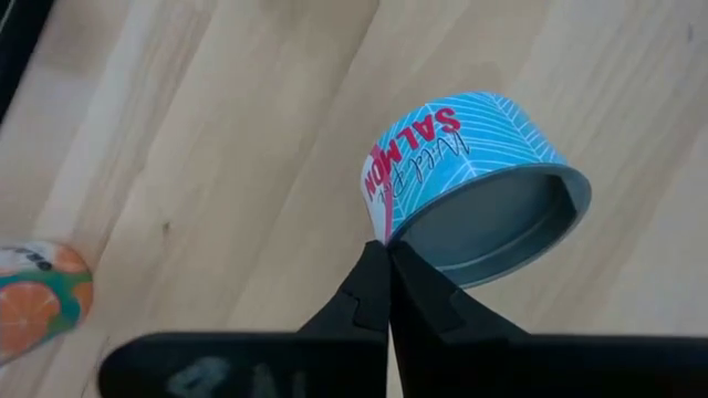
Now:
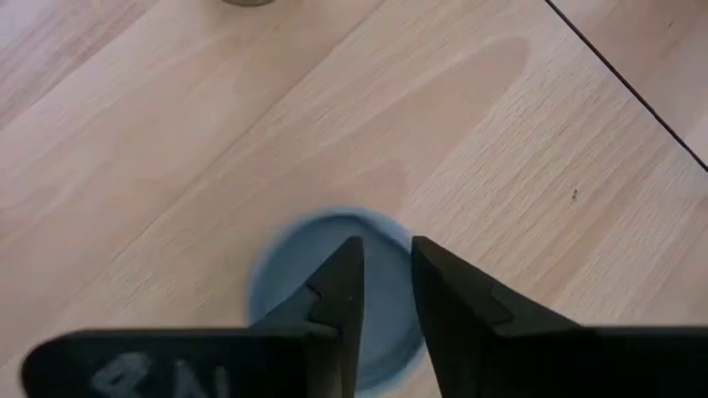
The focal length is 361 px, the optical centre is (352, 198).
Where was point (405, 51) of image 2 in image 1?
out of view
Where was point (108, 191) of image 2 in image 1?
[240, 178]
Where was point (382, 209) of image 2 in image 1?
hidden
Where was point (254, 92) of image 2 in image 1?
[327, 50]
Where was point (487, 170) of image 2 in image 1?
[581, 42]
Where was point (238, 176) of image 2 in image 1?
[348, 125]
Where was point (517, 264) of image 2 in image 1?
[636, 125]
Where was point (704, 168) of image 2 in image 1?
out of view
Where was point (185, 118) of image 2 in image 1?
[277, 96]
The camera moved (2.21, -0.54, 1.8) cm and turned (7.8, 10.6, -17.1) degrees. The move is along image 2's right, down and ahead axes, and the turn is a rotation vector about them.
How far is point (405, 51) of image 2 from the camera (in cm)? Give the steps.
Match in image 1: out of view, so can't triangulate
Depth ≈ 16.6 cm
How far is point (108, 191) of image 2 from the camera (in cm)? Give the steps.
Match in image 1: (240, 178)
Lens distortion: small
With the camera's turn undone = (240, 178) rotated by (-7.8, -10.6, 17.1) degrees = (168, 182)
Parallax in x = 168 - 108 = 60 px
Pixels from centre = 168 - 352 = -184 px
Depth = (focal length · move right - pixels from centre · move ahead) / parallax = (361 · 2.21 - (-184) · 1.8) / 60 = (797.81 - (-331.2)) / 60 = 1129.01 / 60 = 18.8 cm
